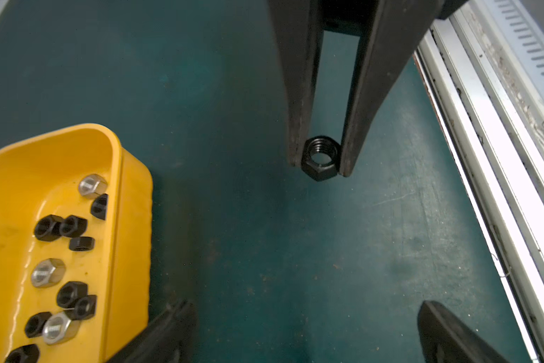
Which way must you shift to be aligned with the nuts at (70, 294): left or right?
left

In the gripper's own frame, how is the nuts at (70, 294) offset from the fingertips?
left: 23.1 cm, down: 11.0 cm and forward: 9.7 cm

